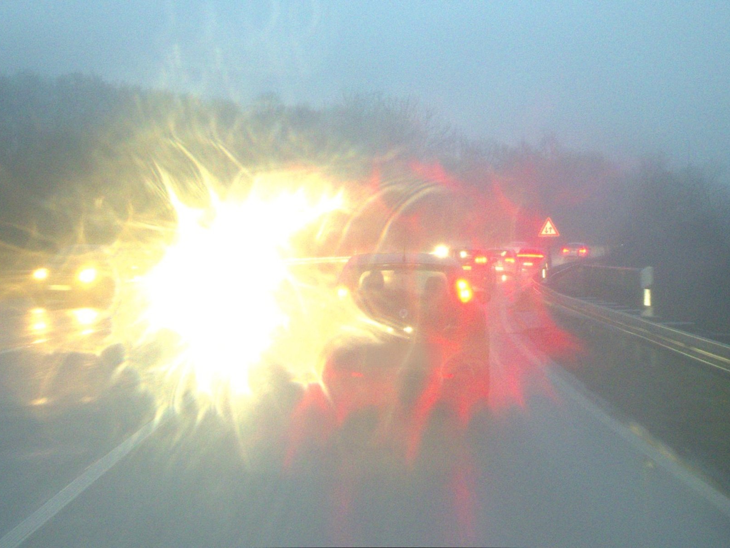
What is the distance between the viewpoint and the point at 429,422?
13645 millimetres

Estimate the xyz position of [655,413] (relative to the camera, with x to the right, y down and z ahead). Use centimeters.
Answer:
(265, 126, 1421)

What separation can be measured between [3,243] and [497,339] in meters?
30.1

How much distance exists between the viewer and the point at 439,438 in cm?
1360

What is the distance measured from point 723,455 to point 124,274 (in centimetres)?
2838

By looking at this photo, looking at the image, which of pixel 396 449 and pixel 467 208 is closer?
pixel 396 449

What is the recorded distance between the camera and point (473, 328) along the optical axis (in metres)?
13.7

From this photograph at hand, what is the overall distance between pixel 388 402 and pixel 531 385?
1252mm

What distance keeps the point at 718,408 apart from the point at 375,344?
3258 millimetres

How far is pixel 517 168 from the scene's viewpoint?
60.4 metres

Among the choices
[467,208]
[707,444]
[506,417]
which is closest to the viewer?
[707,444]

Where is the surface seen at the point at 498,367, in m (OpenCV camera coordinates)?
(1.17, 0.81, 13.61)

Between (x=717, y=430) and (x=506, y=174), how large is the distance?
160 ft

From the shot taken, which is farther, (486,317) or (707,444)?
(486,317)

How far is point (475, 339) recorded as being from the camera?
13.7 meters

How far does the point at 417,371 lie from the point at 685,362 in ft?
14.9

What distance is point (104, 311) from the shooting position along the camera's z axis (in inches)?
1512

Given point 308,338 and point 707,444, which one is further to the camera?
point 308,338

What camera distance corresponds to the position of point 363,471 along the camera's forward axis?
44.5ft

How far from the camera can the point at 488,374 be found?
44.6ft

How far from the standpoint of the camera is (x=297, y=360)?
1363 centimetres

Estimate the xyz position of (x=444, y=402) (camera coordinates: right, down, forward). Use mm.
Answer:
(691, 1104, 13594)

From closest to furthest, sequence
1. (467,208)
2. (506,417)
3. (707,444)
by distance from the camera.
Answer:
(707,444), (506,417), (467,208)
